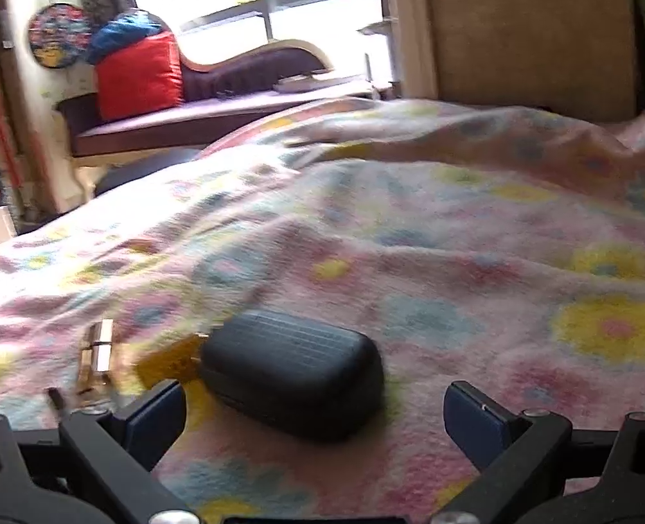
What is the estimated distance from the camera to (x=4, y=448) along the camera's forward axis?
6.7 centimetres

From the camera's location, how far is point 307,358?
176mm

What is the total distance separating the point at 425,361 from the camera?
0.644 ft

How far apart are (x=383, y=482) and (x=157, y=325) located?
0.583 feet

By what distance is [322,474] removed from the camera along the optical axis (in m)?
0.16

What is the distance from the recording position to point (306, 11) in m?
1.82

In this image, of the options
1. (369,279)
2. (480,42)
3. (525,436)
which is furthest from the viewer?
(480,42)

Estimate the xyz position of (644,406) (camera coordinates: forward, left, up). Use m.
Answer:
(0.139, -0.116, -0.051)

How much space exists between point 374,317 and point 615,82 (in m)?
0.59

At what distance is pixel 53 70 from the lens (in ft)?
6.56

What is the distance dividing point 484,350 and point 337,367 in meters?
0.07

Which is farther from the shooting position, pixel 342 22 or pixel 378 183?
pixel 342 22

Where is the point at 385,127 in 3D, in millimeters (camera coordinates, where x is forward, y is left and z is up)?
(604, -81, 175)

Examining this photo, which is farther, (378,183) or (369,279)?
(378,183)

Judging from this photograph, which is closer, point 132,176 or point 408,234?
point 408,234

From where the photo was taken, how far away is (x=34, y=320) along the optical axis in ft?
1.08

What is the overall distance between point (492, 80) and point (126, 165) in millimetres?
1073

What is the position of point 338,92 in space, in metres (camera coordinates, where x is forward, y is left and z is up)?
(1.242, -0.045, 0.457)

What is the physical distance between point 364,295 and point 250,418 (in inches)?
3.64

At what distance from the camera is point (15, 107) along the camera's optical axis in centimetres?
198.9

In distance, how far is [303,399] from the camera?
0.16 metres

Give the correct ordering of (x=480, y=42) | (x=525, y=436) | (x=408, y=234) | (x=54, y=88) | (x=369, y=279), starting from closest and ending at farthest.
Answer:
(x=525, y=436)
(x=369, y=279)
(x=408, y=234)
(x=480, y=42)
(x=54, y=88)

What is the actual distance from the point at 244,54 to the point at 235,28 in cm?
21.7
